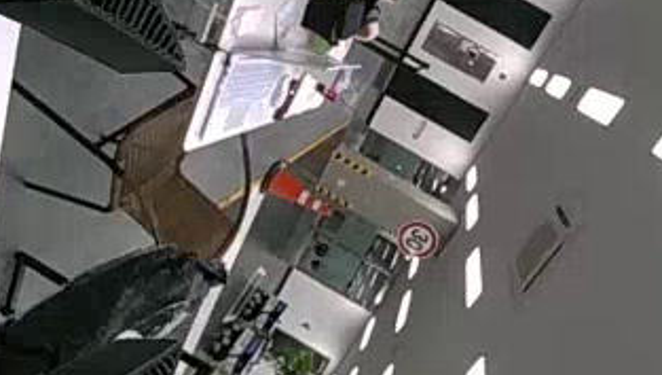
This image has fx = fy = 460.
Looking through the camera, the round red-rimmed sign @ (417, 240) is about 5.19 m away.
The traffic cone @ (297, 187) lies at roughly 5.03 m from the camera.
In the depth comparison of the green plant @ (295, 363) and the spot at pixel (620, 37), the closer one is the spot at pixel (620, 37).
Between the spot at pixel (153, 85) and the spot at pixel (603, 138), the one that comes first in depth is the spot at pixel (153, 85).
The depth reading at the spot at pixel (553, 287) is 3.44 m.
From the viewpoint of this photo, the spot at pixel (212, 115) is 1.16 m away.
